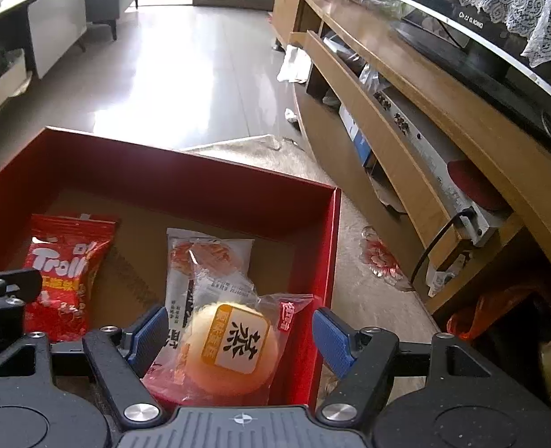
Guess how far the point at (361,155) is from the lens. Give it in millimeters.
700 millimeters
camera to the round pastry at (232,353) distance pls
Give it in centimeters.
17.5 centimeters
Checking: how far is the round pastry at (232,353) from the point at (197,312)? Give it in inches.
1.4 inches
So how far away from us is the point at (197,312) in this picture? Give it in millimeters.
195 millimeters
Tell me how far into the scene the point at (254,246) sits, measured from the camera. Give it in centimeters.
29.6 centimeters
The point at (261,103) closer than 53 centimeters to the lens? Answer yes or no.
no
